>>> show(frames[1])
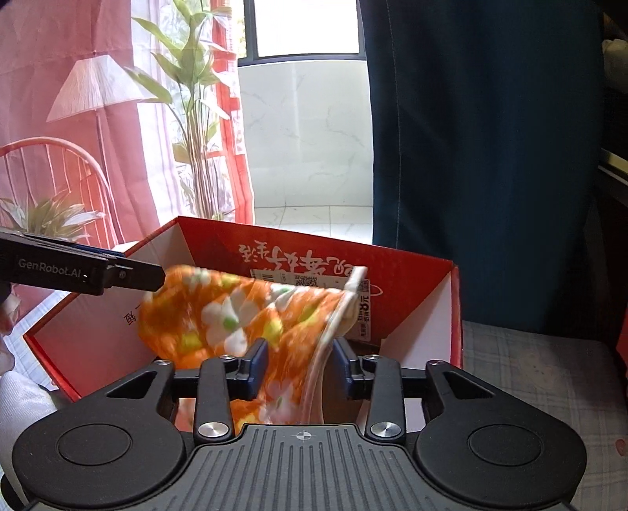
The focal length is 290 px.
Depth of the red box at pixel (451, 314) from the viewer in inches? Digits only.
7.2
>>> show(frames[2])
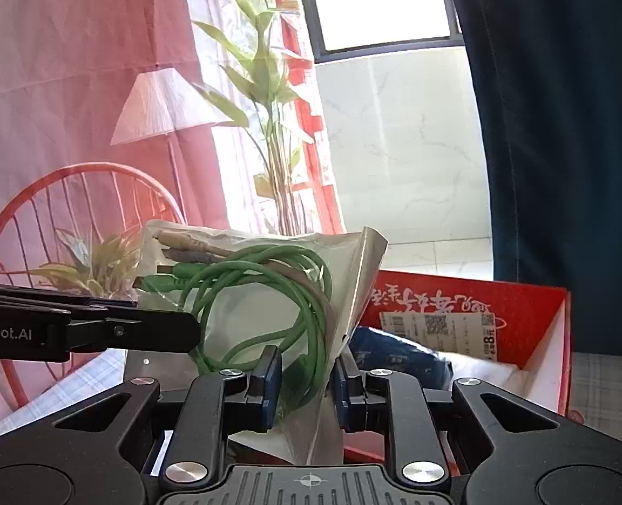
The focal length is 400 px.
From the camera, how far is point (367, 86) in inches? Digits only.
74.6
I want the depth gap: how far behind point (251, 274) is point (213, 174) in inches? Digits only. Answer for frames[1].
19.0
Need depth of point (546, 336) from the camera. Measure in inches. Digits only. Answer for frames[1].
11.9
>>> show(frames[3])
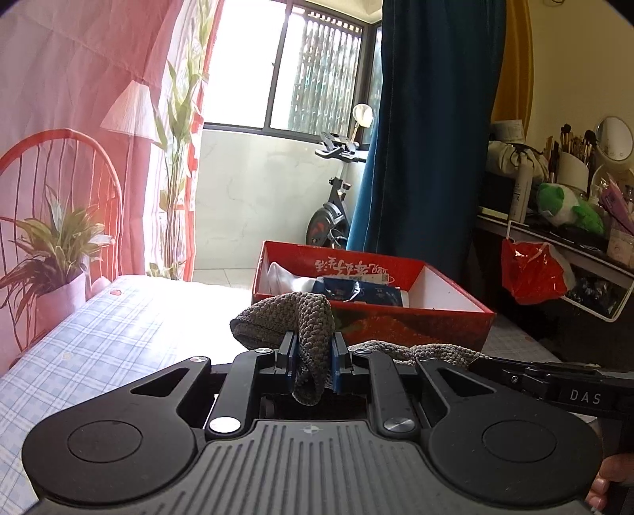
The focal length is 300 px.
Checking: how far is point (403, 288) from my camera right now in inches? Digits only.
21.6
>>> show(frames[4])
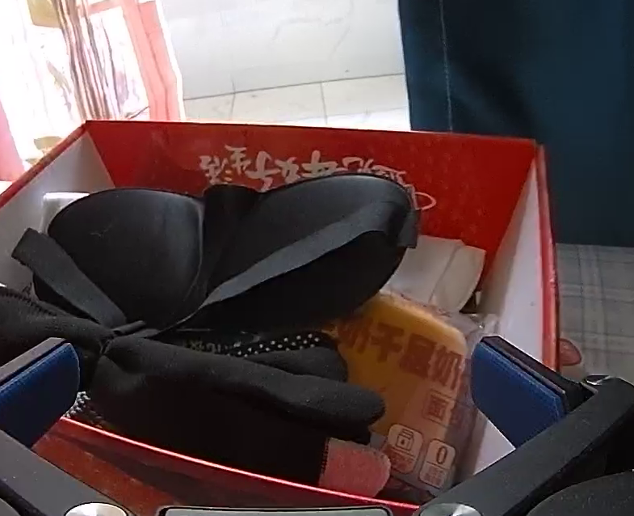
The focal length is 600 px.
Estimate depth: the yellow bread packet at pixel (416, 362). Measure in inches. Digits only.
10.0
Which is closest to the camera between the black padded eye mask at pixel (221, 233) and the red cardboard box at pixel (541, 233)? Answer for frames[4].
red cardboard box
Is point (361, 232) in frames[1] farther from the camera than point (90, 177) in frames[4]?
Yes
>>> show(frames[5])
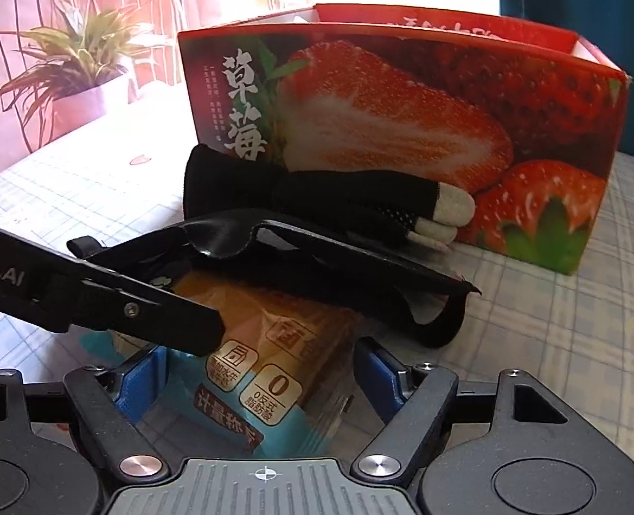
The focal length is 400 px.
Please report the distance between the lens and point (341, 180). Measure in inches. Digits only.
9.9
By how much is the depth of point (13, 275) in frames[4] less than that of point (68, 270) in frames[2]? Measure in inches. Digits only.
8.8
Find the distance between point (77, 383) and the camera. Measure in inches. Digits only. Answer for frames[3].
10.0
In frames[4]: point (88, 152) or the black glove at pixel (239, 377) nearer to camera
black glove at pixel (239, 377)
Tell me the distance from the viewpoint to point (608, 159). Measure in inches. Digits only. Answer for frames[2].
13.1
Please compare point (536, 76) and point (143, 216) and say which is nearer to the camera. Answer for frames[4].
point (143, 216)
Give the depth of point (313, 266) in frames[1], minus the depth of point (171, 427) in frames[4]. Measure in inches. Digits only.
2.7
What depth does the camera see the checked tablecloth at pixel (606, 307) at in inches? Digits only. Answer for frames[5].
7.9
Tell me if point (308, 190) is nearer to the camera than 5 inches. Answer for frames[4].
No
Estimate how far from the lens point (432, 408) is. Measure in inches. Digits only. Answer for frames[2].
3.4
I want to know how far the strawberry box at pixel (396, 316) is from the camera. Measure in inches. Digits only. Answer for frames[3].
12.2
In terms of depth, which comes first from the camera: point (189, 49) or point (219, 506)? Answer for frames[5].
point (219, 506)
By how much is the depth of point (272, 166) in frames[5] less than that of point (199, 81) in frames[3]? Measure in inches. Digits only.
20.4
